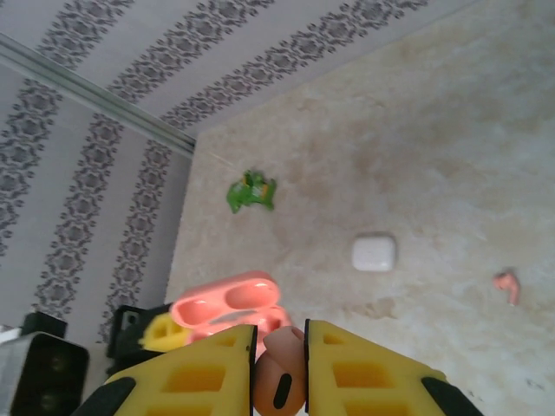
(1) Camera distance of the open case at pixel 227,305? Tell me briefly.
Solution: The open case at pixel 227,305 lies at roughly 18.0cm from the camera.
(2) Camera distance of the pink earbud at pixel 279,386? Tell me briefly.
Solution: The pink earbud at pixel 279,386 lies at roughly 8.0cm from the camera.
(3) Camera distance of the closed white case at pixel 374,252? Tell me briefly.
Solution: The closed white case at pixel 374,252 lies at roughly 44.0cm from the camera.
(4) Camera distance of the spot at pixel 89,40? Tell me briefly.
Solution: The spot at pixel 89,40 lies at roughly 62.4cm from the camera.
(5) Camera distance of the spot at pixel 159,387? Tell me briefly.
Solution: The spot at pixel 159,387 lies at roughly 6.1cm from the camera.
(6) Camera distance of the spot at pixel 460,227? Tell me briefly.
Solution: The spot at pixel 460,227 lies at roughly 39.8cm from the camera.
